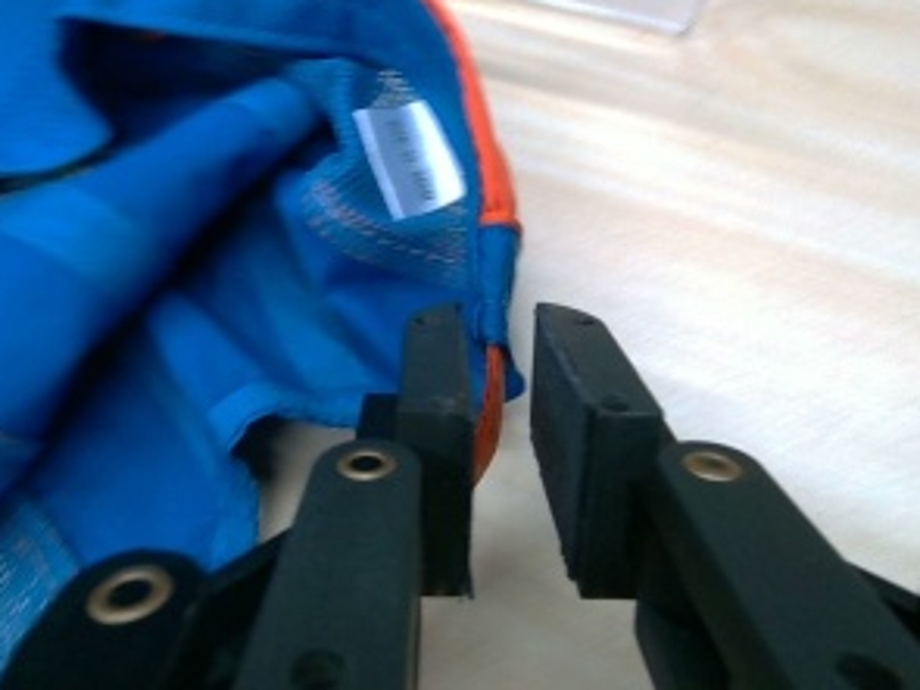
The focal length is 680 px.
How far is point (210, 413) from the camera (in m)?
0.12
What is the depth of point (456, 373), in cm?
8.1
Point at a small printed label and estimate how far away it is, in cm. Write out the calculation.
Location: (410, 151)
Edge pixels: (372, 169), (444, 140)
Size in the image = sqrt((444 - 372)**2 + (169 - 140)**2) = 78 px
Physical size ~ 1.7 cm
Depth = focal length * physical size / size in the image = 680 * 1.7 / 78 = 14.8 cm
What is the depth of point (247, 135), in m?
0.15
